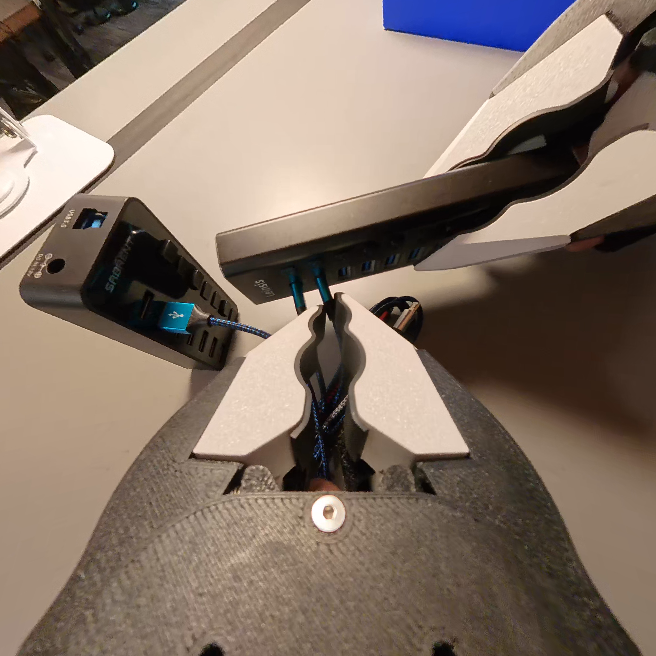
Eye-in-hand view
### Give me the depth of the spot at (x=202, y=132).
About 28.9 cm.

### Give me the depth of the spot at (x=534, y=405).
About 15.8 cm.

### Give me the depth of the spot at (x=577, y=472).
About 14.4 cm.

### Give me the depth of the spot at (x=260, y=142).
About 27.2 cm.

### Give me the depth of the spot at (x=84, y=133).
About 30.6 cm.

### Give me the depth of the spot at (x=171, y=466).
About 6.2 cm.

